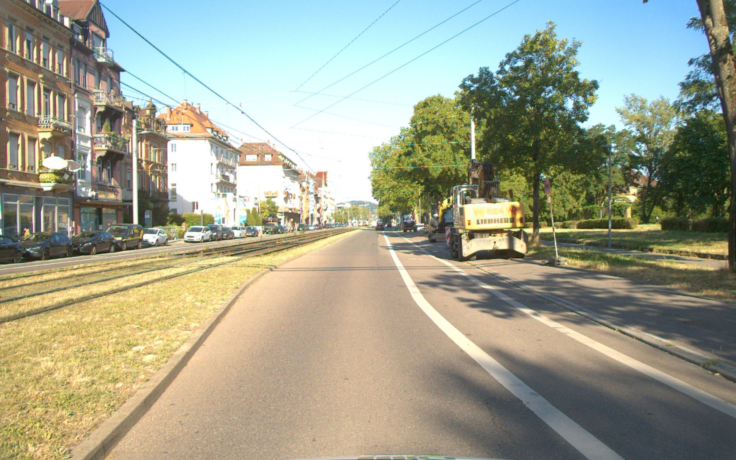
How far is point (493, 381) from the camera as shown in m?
6.26

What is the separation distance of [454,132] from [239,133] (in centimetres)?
3083

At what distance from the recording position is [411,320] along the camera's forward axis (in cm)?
1036

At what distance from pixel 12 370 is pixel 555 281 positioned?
13.7 metres

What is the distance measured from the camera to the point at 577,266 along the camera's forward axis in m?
20.6

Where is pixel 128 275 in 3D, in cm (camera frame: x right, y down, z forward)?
(-717, 138, 1805)

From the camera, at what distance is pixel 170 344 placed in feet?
24.0

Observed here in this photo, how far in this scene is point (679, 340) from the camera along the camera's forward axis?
333 inches

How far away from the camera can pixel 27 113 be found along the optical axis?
41.1 meters

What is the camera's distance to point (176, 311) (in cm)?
1000

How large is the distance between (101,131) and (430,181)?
31.2 metres

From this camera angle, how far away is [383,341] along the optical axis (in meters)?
8.47

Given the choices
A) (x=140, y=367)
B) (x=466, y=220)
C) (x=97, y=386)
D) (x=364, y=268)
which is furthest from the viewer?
(x=466, y=220)

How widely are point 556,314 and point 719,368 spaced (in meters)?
4.39

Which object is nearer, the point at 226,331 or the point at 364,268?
the point at 226,331

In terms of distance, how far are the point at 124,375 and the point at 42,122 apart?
141ft

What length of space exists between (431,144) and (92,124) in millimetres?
29197

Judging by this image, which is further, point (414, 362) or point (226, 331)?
point (226, 331)

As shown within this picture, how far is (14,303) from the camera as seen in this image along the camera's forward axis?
11598 mm

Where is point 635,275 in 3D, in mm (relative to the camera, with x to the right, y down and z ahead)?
(6971, 1253, 16485)

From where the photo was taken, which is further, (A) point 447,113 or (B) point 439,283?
(A) point 447,113

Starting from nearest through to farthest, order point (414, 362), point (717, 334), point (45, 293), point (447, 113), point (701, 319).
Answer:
point (414, 362), point (717, 334), point (701, 319), point (45, 293), point (447, 113)

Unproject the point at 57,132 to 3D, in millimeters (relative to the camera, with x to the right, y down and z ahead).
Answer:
(-21930, -6203, 42892)
